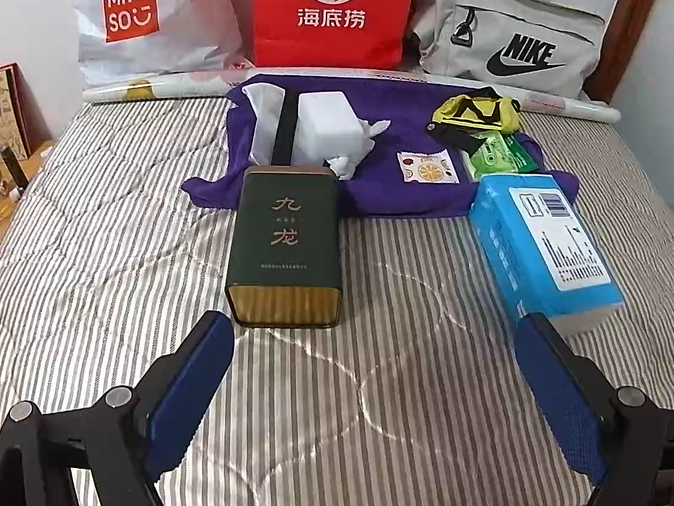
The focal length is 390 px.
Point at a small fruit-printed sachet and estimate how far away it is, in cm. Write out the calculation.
Location: (427, 169)
Edge pixels: (400, 167), (454, 167)
Size in pixels = 454 - 400 = 54 px
Physical size ≈ 6.4 cm
Depth = focal length × physical size / size in pixels = 390 × 6.4 / 54 = 46.2 cm
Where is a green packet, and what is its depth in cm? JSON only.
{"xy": [498, 154], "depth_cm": 41.8}
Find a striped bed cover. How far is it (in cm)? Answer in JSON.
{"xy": [128, 277], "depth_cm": 29.3}
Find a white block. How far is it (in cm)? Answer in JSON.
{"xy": [328, 123], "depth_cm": 36.4}
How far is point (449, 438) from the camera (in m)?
0.24
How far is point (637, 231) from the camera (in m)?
0.43
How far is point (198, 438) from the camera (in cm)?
21.7
